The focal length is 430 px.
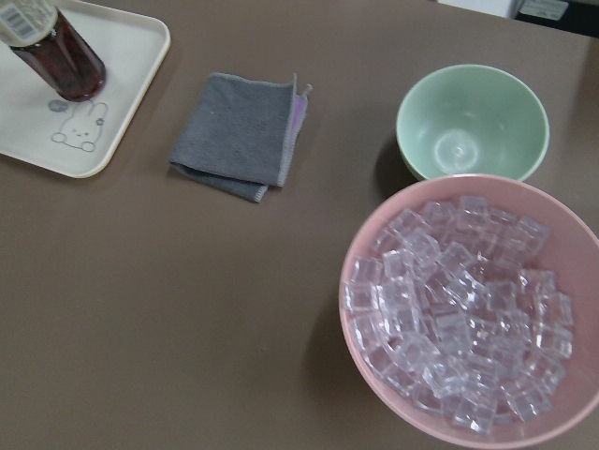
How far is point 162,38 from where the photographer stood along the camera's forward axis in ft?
1.796

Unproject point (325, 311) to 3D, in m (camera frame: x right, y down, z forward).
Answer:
(0.024, 0.085, 0.419)

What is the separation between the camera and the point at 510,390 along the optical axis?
328 millimetres

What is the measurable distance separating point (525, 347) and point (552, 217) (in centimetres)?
10.5

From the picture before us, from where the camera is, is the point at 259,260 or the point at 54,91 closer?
the point at 259,260

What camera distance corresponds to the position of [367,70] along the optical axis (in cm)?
50.1

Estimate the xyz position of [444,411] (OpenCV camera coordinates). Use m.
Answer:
(0.106, 0.138, 0.318)

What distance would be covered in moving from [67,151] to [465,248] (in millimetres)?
450

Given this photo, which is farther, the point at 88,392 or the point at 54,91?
the point at 54,91

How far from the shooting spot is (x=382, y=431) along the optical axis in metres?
0.380

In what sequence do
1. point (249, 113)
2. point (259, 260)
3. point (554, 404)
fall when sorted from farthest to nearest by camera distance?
1. point (249, 113)
2. point (259, 260)
3. point (554, 404)

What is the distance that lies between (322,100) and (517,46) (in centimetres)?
23.0

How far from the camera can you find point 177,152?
0.474m

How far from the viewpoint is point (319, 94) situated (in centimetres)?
49.8

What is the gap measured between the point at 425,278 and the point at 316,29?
33.7 cm

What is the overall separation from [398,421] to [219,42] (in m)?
0.467

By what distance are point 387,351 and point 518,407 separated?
0.103 meters

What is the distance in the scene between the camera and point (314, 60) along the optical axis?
51.3cm

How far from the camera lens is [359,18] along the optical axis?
526 mm

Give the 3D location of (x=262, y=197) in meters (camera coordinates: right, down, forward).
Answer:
(-0.041, -0.028, 0.464)

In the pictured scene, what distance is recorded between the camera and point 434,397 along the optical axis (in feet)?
1.060

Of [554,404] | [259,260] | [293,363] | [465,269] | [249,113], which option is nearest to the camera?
[554,404]
